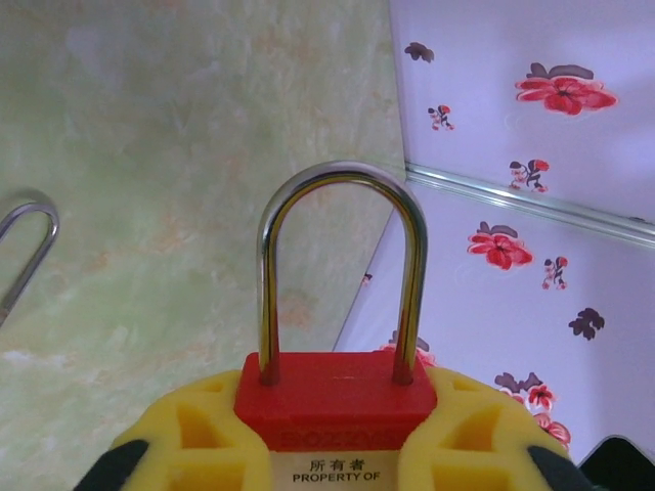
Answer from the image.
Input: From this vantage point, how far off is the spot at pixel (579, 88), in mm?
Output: It's about 508 mm away.
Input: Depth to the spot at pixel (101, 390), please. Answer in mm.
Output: The depth is 250 mm.
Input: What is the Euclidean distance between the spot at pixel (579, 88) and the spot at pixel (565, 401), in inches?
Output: approx 19.4 in
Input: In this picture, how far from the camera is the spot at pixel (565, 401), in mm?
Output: About 665 mm.
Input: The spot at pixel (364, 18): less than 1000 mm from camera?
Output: yes
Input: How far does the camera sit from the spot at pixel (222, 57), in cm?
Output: Approximately 25.3 cm.
